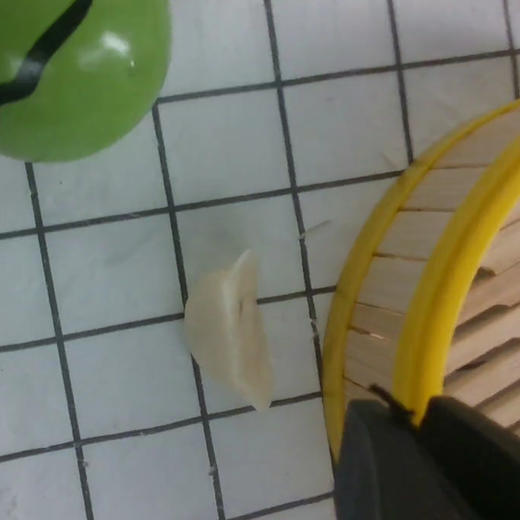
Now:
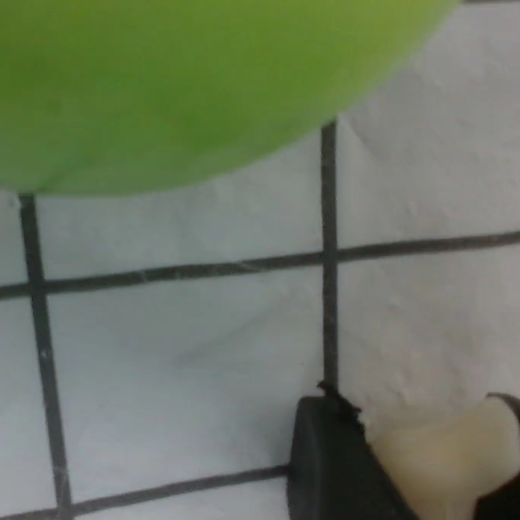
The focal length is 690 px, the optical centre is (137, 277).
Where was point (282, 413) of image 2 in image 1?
[157, 292]
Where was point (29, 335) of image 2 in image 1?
[37, 259]
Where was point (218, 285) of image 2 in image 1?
[119, 232]
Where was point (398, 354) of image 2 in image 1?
[208, 261]
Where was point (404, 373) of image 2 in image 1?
[212, 270]
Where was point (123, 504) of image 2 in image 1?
[86, 340]
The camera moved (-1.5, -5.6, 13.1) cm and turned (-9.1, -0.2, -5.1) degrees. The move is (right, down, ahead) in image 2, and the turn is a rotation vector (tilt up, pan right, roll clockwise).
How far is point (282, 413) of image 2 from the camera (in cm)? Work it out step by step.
Match in image 1: (157, 292)
Lens distortion: small
Corrected for the turn = (157, 292) rotated by (9.1, 0.2, 5.1) degrees = (163, 184)
Parallax in y = 184 − 413 = -229 px
Pixels from centre = 184 − 277 = -93 px
Depth = (focal length × move down − pixels from centre × move ahead) ÷ parallax = (690 × (-5.6) − (-93) × 13.1) ÷ (-229) = (-3864 − (-1218.3)) ÷ (-229) = -2645.7 ÷ (-229) = 11.6 cm
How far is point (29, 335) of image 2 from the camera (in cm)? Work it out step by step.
Match in image 1: (37, 259)
Lens distortion: small
Corrected for the turn = (37, 259) rotated by (9.1, 0.2, 5.1) degrees = (45, 139)
Parallax in y = 139 − 335 = -196 px
Pixels from centre = 139 − 277 = -138 px
Depth = (focal length × move down − pixels from centre × move ahead) ÷ parallax = (690 × (-5.6) − (-138) × 13.1) ÷ (-196) = (-3864 − (-1807.8)) ÷ (-196) = -2056.2 ÷ (-196) = 10.5 cm
